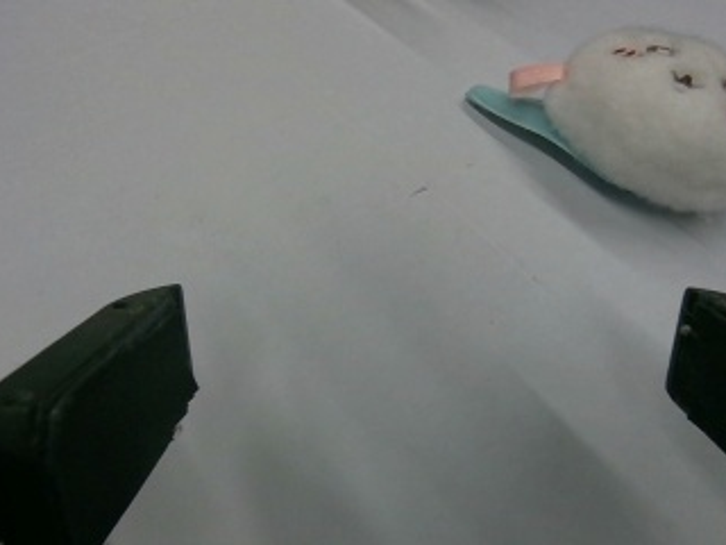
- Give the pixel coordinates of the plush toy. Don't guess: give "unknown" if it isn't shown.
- (668, 112)
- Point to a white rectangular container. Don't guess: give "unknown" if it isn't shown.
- unknown
